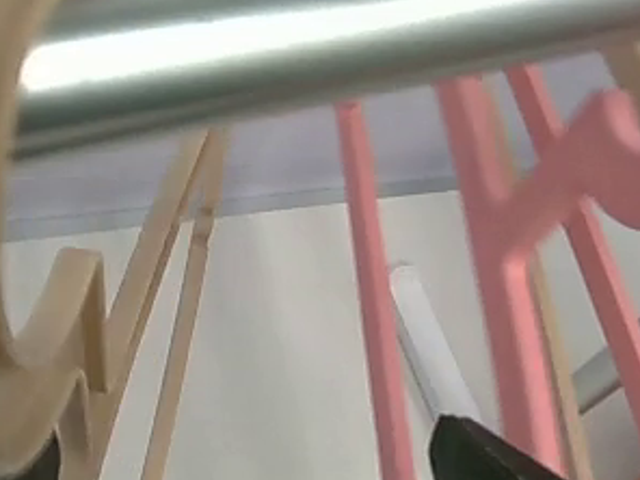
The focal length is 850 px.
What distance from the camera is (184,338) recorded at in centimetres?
65.3

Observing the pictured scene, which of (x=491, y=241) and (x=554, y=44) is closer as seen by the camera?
(x=554, y=44)

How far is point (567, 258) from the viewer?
2.671ft

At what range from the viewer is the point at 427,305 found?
0.713 metres

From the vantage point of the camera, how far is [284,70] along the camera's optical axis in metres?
0.109

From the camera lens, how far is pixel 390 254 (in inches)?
29.99

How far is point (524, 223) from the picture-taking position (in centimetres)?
21.8

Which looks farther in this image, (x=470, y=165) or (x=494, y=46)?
(x=470, y=165)

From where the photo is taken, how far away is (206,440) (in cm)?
61.5

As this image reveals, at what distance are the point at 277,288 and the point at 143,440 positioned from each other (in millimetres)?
176

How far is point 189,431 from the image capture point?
2.019 ft

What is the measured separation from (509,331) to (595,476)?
51.9cm

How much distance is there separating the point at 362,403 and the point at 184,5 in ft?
1.931

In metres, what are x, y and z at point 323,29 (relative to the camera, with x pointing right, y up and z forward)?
(0.000, 0.026, 0.110)

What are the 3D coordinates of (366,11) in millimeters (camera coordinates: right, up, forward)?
(6, 29, 113)

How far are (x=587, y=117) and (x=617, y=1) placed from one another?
6.3 cm

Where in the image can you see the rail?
(431, 5)

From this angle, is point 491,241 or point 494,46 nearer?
point 494,46
